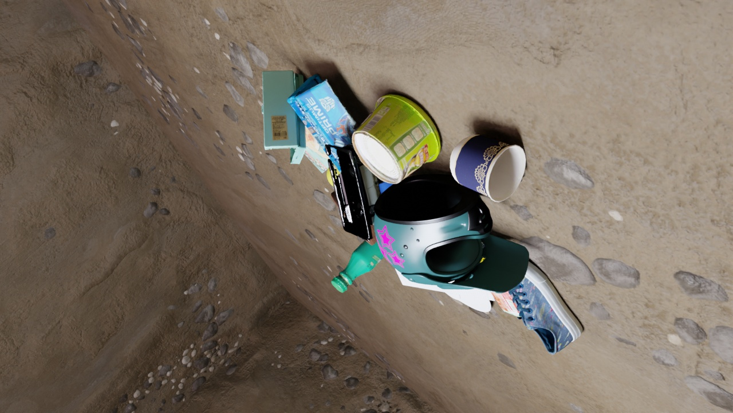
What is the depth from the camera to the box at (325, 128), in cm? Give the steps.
Opposite edges: (290, 95), (340, 170)
Real span parallel to the image plane ≈ 18.2 cm
Span in pixels = √((340 - 290)² + (170 - 95)²) = 90 px
Focal length ≈ 530 px
Depth = focal length × real span / span in pixels = 530 × 18.2 / 90 = 107.2 cm
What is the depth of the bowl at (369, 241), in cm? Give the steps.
Opposite edges: (333, 191), (374, 244)
Real span parallel to the image plane ≈ 14.7 cm
Span in pixels = √((374 - 333)² + (244 - 191)²) = 67 px
Depth = focal length × real span / span in pixels = 530 × 14.7 / 67 = 116.3 cm
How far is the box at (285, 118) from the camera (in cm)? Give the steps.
Opposite edges: (287, 70), (290, 163)
Real span parallel to the image plane ≈ 19.2 cm
Span in pixels = √((290 - 287)² + (163 - 70)²) = 93 px
Depth = focal length × real span / span in pixels = 530 × 19.2 / 93 = 109.4 cm
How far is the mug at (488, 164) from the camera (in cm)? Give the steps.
Opposite edges: (454, 148), (520, 182)
Real span parallel to the image plane ≈ 11.3 cm
Span in pixels = √((520 - 454)² + (182 - 148)²) = 74 px
Depth = focal length × real span / span in pixels = 530 × 11.3 / 74 = 80.9 cm
